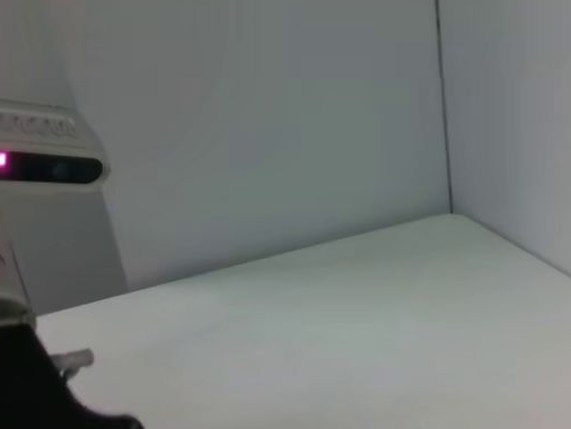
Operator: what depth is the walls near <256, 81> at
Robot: 72 cm
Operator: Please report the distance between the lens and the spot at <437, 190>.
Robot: 82 cm
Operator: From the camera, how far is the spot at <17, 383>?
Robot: 27 cm
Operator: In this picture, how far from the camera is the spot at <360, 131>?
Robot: 77 cm
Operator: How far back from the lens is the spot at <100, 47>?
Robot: 67 cm
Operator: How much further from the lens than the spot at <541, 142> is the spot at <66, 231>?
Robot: 19 cm
